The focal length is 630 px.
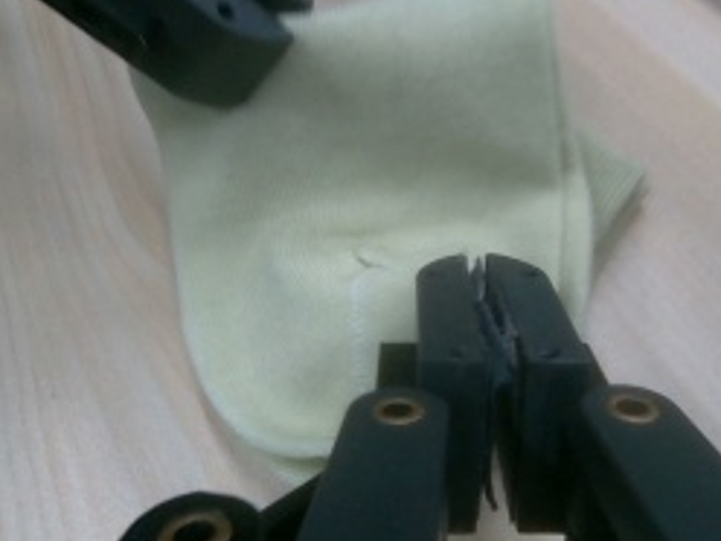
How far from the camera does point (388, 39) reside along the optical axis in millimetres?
118

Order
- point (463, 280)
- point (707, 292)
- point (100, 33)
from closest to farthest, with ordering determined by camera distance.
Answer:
1. point (463, 280)
2. point (100, 33)
3. point (707, 292)

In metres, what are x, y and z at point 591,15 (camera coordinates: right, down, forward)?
(0.066, -0.072, 0.173)

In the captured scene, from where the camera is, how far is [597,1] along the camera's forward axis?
0.17 m

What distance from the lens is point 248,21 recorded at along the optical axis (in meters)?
0.09

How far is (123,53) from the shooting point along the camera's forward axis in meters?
0.11

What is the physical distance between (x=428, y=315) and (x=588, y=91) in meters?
0.11

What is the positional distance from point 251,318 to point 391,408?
0.205 ft

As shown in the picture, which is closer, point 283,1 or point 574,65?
point 283,1

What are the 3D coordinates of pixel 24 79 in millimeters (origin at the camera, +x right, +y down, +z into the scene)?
(-105, -60, 207)

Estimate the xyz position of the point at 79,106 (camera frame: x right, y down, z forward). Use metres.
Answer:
(-0.084, -0.049, 0.197)

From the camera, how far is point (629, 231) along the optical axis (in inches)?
5.49

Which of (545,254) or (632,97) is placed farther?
(632,97)

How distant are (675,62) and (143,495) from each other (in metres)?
0.17

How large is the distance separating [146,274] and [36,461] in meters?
0.05

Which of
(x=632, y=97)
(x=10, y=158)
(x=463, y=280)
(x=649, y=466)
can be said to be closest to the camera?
(x=649, y=466)

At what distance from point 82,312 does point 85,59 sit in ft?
0.30

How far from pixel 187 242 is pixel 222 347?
24 millimetres

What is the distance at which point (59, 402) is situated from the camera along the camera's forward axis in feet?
0.49

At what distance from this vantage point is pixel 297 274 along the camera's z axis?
11.8 cm

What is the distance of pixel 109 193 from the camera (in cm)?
17.7

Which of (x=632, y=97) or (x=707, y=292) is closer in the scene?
(x=707, y=292)

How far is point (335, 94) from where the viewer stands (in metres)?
0.12
